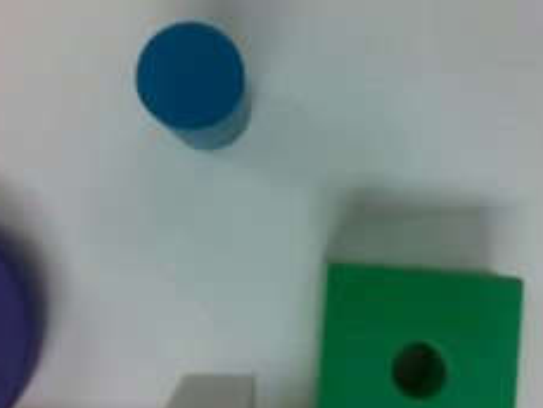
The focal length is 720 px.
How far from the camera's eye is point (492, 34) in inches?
10.00

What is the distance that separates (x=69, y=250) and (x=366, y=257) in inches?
4.00

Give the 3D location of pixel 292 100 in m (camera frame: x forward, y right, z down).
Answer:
(0.253, 0.007, -0.036)

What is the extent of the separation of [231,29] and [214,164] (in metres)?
0.05

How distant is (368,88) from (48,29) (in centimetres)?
11.2

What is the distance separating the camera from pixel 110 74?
0.25m

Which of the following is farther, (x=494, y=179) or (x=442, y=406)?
(x=494, y=179)

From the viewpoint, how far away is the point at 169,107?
193mm

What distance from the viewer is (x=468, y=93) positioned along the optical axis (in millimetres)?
253

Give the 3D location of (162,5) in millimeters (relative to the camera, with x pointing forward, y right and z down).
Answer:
(253, -38, -68)

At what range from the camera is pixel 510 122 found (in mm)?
253

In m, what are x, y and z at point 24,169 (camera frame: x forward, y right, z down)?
(0.251, -0.084, -0.012)

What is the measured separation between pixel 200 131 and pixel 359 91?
0.251ft

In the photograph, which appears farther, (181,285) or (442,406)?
(181,285)

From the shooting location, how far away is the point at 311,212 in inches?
9.91

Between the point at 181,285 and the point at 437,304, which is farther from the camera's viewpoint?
the point at 181,285

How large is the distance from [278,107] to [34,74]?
0.275 ft

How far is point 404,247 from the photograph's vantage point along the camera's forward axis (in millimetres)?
252

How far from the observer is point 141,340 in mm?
250

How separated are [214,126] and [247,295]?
0.247 feet

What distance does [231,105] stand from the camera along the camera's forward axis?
19.4 centimetres
